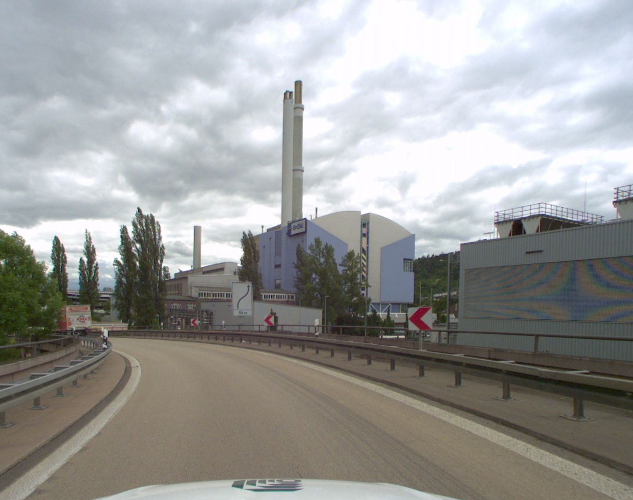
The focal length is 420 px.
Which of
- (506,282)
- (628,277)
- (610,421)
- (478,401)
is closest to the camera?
(610,421)

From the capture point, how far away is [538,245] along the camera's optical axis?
41236mm

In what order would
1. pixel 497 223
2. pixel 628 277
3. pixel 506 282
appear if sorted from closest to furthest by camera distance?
1. pixel 628 277
2. pixel 506 282
3. pixel 497 223

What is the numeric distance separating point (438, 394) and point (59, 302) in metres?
17.0

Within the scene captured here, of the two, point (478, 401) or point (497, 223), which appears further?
point (497, 223)

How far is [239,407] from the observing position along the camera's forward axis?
277 inches

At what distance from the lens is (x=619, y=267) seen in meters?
36.1

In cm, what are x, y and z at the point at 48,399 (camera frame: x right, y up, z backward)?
(-524, -283, -735)

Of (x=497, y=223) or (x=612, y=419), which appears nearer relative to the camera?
(x=612, y=419)

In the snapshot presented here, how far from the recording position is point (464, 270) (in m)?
47.0

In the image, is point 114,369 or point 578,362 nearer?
point 578,362

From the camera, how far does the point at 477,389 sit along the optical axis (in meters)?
7.82

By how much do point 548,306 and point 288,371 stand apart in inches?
1378

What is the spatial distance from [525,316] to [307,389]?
37725 millimetres

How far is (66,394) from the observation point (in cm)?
785

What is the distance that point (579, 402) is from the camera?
6467mm

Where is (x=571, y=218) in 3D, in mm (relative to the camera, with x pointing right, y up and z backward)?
(23960, 2566, -45221)

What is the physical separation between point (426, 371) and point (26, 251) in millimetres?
16532

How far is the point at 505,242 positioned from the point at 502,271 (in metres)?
2.64

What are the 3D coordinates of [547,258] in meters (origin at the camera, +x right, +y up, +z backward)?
(19.76, -1.02, -40.49)

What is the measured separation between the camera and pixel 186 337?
3386cm

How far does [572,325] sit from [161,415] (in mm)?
39457

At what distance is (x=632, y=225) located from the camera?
3583 centimetres
